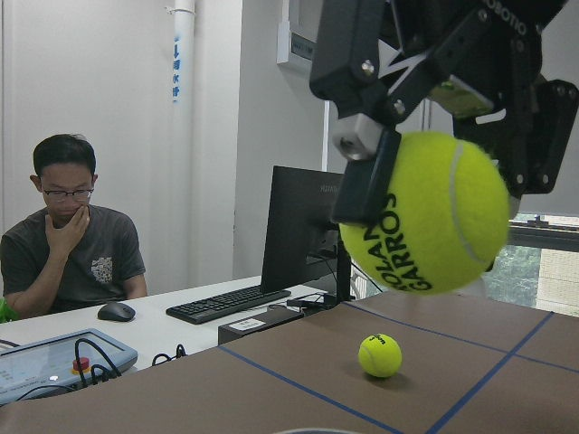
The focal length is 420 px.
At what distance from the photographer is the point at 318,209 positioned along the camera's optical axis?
3.907ft

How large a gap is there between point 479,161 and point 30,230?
1.566 metres

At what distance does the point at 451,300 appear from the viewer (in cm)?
115.3

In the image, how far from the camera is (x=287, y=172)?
3.371 feet

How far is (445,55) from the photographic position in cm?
17.1

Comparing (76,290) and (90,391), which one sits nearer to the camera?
(90,391)

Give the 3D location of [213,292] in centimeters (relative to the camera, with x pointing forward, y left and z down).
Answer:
(150.9, 27.2, 26.5)

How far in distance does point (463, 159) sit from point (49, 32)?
2628mm

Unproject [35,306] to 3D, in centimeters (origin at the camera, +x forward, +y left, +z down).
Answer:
(136.4, 82.7, 28.8)

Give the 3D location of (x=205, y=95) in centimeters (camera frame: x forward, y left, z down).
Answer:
(250.3, 49.9, -73.6)

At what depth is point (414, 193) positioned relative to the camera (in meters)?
0.174

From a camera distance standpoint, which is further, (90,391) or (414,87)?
(90,391)

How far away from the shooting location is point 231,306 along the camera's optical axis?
1285 mm

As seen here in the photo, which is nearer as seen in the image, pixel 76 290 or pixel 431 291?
pixel 431 291

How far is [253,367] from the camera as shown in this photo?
0.696 meters

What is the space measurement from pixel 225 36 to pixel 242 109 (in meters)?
0.432

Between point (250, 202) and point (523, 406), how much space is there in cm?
199.5

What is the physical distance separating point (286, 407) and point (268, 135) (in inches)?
83.31

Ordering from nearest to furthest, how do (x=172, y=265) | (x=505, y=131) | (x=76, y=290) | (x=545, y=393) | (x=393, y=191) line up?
(x=393, y=191) < (x=505, y=131) < (x=545, y=393) < (x=76, y=290) < (x=172, y=265)

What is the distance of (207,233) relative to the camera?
2.546 metres

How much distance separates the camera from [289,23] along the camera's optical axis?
252.4cm

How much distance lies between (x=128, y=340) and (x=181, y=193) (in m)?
1.610

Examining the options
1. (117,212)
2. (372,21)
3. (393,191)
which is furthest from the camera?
(117,212)
